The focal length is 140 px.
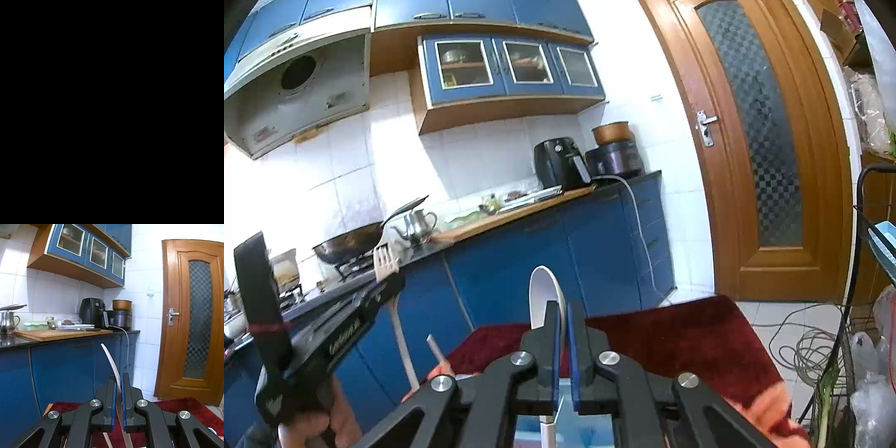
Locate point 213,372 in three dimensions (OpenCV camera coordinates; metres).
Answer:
(1.070, 0.387, 1.110)

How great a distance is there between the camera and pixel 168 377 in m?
1.331

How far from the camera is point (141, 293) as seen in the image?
1510mm

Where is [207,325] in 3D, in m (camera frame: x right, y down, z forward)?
(0.966, -0.120, 1.125)

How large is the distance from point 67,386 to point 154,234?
1.884 m

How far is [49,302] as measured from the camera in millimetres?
1100

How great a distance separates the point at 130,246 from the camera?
1470 mm

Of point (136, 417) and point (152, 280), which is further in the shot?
point (152, 280)

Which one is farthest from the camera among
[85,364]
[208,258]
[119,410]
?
[208,258]

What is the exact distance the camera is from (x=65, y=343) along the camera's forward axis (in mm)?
700

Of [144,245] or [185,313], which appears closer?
[185,313]

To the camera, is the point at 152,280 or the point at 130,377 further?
the point at 130,377

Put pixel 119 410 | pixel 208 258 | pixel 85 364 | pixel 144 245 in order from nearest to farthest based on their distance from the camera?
pixel 119 410 → pixel 85 364 → pixel 208 258 → pixel 144 245

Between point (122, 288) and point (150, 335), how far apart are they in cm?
67.9

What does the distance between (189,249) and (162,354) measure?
124.2 centimetres

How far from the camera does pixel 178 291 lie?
1.214 metres

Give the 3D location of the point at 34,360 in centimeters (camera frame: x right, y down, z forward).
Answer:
(-35.7, 11.1, 54.2)

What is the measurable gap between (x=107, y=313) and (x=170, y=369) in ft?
2.956

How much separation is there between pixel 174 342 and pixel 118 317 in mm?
638

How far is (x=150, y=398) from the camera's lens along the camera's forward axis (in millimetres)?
1454

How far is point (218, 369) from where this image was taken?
1.080m

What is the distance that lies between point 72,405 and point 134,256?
1.708 m

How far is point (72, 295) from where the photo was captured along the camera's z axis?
51.78 inches
